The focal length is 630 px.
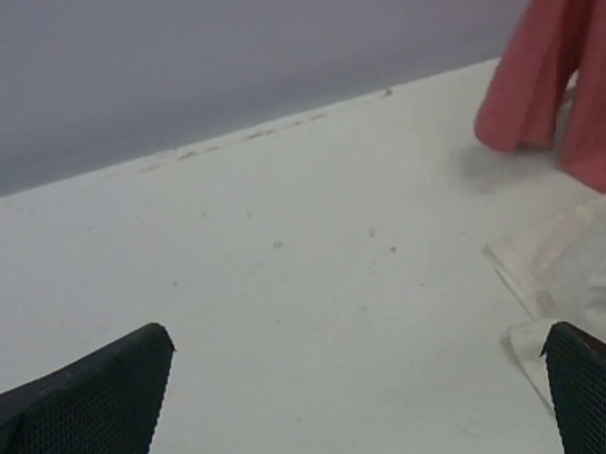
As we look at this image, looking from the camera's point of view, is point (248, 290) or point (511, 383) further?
point (248, 290)

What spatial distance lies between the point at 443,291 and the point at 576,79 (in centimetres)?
26.1

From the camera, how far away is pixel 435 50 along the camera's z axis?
0.75 m

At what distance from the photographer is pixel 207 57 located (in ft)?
2.17

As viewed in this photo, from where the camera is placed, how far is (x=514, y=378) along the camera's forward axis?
0.50 meters

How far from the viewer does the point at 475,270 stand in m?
0.57

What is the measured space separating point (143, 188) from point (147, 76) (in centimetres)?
11.0

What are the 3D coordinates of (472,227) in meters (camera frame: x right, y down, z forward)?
(0.166, 0.000, 0.602)

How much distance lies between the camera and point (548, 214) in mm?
605

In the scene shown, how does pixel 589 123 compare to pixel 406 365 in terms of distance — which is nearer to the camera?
pixel 406 365

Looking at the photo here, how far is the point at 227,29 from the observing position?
64.6cm

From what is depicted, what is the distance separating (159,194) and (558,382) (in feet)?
1.83

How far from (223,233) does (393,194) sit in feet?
0.56

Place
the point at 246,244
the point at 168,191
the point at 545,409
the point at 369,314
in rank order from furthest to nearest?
the point at 168,191
the point at 246,244
the point at 369,314
the point at 545,409

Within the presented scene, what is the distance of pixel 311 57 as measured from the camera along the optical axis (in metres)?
0.70

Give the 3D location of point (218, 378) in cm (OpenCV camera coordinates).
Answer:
(-6.8, 12.5, 52.5)

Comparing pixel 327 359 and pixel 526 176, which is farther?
pixel 526 176

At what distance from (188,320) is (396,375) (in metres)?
0.19

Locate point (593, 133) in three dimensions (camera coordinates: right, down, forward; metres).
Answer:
(0.307, -0.100, 0.639)

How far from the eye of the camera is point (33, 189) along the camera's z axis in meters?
0.67

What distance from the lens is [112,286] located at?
589mm

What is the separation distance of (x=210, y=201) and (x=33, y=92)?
0.621ft

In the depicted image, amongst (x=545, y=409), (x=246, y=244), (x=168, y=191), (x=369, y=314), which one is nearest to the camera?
(x=545, y=409)
